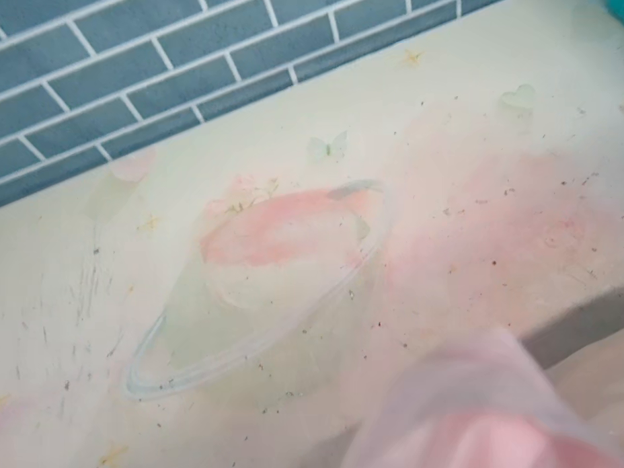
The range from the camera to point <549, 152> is 38.4 cm.
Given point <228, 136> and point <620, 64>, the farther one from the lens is point <228, 136>.
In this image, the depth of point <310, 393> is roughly 33.2 cm.
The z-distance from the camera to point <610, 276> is 30.7 cm.
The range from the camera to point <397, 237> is 38.6 cm.
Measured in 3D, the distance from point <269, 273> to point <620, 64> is 38.3 cm.
